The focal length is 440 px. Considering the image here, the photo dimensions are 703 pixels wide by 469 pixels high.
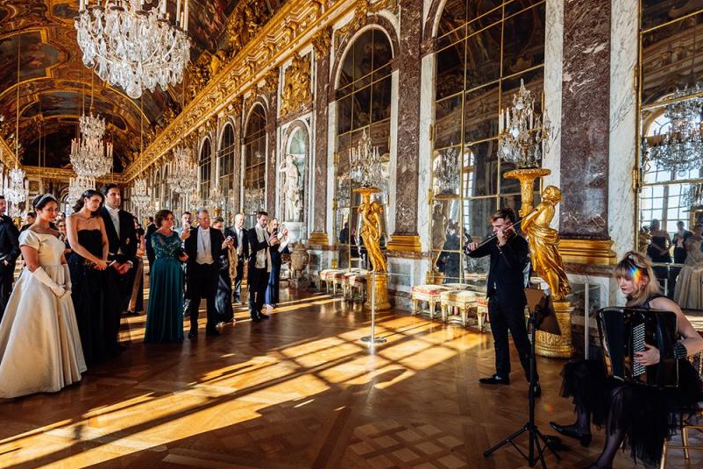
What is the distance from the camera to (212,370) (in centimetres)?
451

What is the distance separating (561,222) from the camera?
575cm

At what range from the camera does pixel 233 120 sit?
17.5 metres

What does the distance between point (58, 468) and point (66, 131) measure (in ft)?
160

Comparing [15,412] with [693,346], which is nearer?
[693,346]

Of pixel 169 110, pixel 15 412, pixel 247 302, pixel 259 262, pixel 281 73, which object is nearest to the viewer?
pixel 15 412

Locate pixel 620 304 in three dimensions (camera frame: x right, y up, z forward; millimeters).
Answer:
(3265, -853, 5143)

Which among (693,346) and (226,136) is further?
(226,136)

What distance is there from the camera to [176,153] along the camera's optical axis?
38.5 ft

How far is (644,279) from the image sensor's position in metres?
2.39

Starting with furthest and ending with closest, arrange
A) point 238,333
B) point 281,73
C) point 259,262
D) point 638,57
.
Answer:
point 281,73
point 259,262
point 238,333
point 638,57

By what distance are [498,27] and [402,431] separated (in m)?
6.42

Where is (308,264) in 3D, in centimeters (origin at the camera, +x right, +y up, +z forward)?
(-112, -81, 1177)

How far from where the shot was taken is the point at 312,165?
39.3 feet

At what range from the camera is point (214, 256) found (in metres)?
6.22

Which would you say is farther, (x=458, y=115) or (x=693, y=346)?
(x=458, y=115)

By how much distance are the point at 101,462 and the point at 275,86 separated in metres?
13.0

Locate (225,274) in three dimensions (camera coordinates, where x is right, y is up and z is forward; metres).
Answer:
(-2.02, -0.66, 7.18)

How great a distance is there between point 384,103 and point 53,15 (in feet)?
61.7

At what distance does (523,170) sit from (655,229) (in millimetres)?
1607

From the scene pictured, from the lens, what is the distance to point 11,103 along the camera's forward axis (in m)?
30.0

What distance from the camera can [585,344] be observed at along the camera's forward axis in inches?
190

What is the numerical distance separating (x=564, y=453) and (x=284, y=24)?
1296 cm
